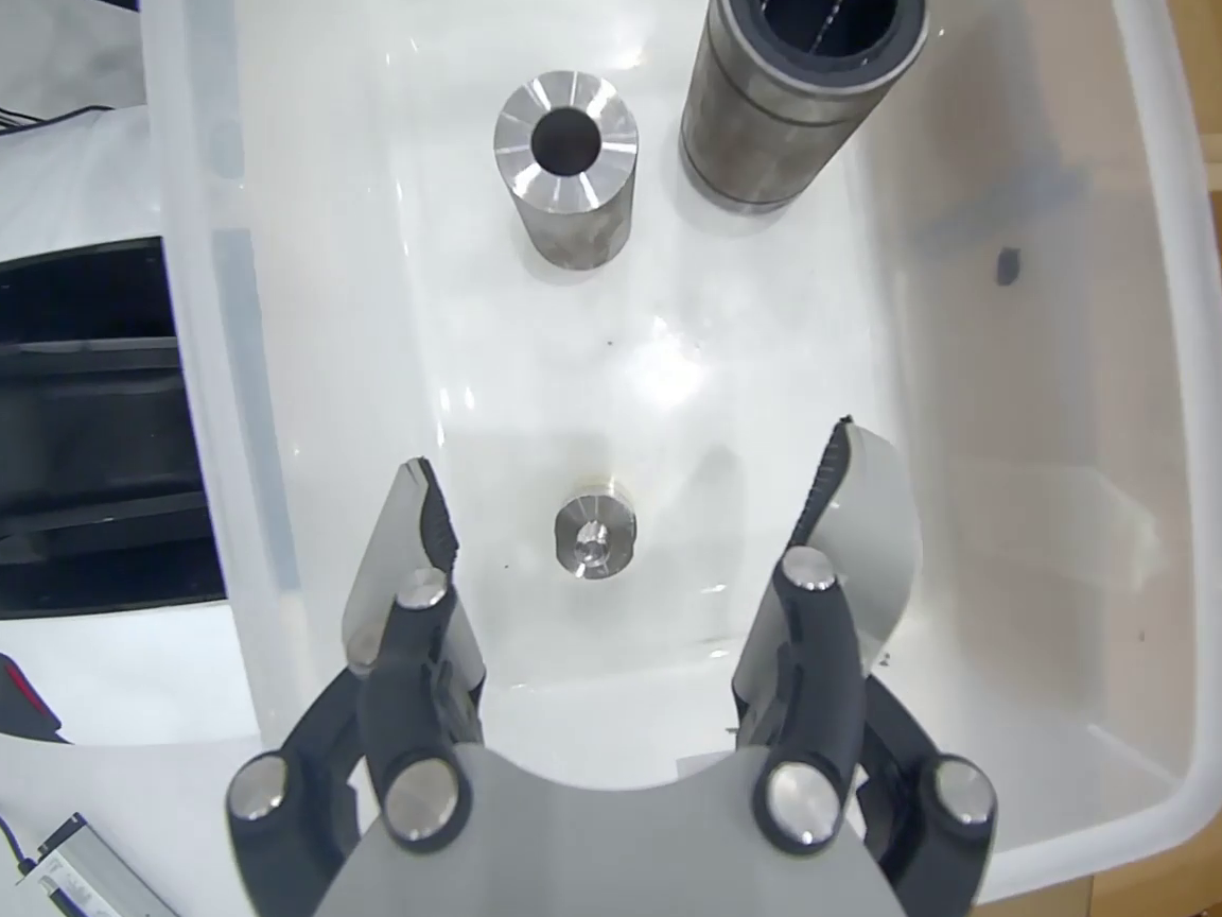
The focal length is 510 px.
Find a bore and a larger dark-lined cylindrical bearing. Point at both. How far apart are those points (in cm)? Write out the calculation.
Bore: at (566, 140), depth ≈ 13.5 cm
Larger dark-lined cylindrical bearing: at (799, 73), depth ≈ 11.0 cm
Gap in the image plane ≈ 5.5 cm
Depth gap = 13.5 − 11.0 = 2.5 cm
Total distance = √(gap in the image plane² + depth gap²) = √(5.5² + 2.5²) = 6.0 cm
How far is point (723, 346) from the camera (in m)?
0.18
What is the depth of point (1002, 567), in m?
0.15
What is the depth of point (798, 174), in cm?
15.2
